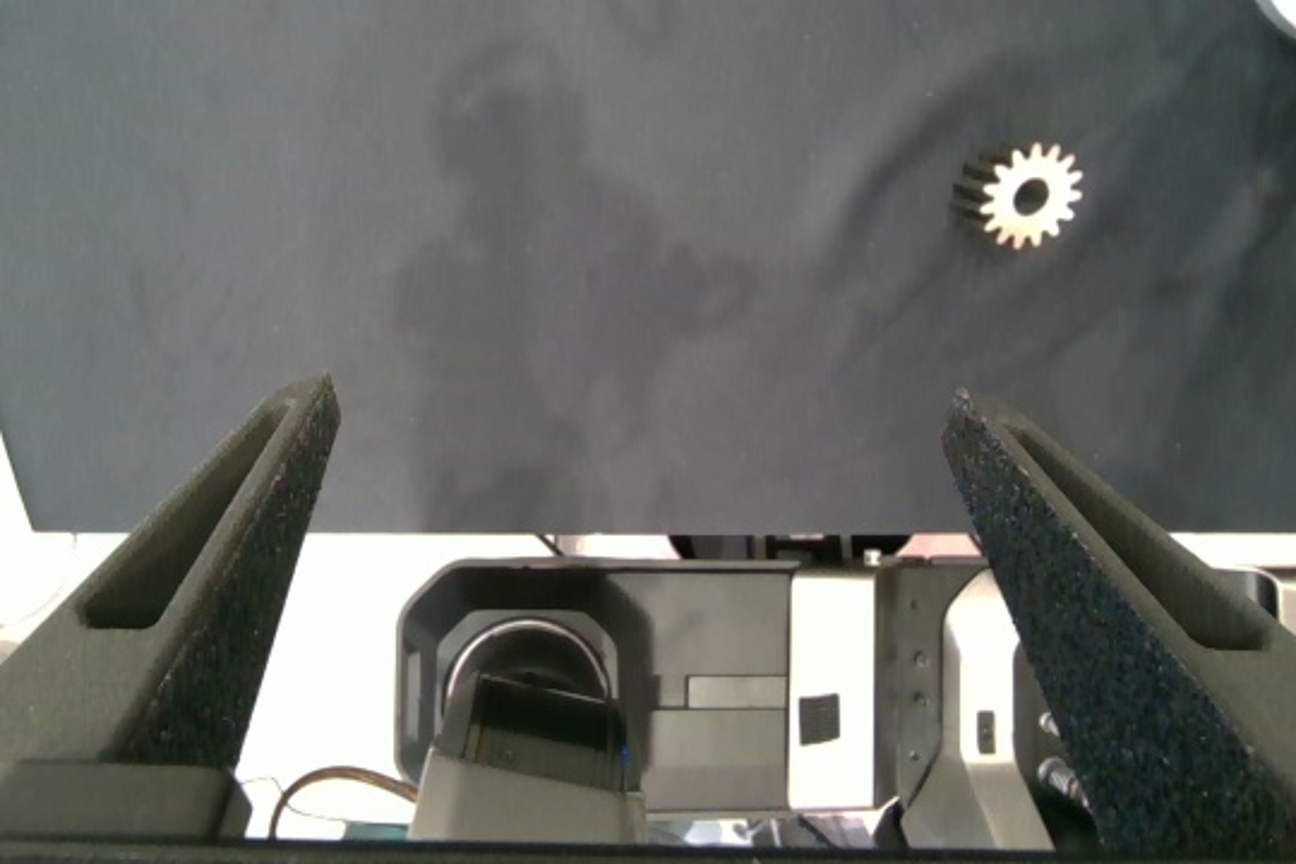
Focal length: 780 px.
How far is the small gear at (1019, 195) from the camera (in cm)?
32.7
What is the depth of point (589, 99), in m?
0.319
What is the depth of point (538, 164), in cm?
32.8
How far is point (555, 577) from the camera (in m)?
0.446
